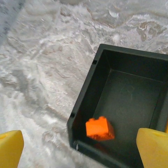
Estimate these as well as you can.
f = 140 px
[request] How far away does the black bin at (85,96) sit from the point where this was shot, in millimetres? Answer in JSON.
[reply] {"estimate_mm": 211}
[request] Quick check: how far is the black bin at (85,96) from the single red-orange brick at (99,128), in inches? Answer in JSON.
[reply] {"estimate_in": 2.0}
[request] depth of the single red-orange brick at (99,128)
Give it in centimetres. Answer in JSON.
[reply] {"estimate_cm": 19.6}
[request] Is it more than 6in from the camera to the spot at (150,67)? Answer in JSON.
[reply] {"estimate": true}
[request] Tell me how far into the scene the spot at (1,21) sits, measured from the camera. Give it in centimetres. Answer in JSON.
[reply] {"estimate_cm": 47.7}
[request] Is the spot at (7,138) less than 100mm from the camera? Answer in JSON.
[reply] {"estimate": true}
